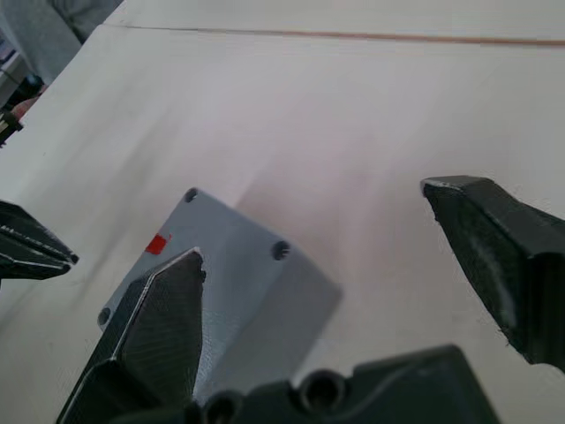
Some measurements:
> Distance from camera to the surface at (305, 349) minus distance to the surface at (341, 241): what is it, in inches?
-1.0 inches.
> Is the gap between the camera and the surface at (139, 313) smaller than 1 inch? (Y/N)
N.
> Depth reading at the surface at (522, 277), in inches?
2.4 inches.
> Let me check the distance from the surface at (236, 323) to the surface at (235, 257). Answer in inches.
1.0 inches.
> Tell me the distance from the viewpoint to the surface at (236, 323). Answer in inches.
4.4 inches.
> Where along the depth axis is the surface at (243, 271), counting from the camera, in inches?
4.8 inches.
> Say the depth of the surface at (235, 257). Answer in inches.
5.1 inches.
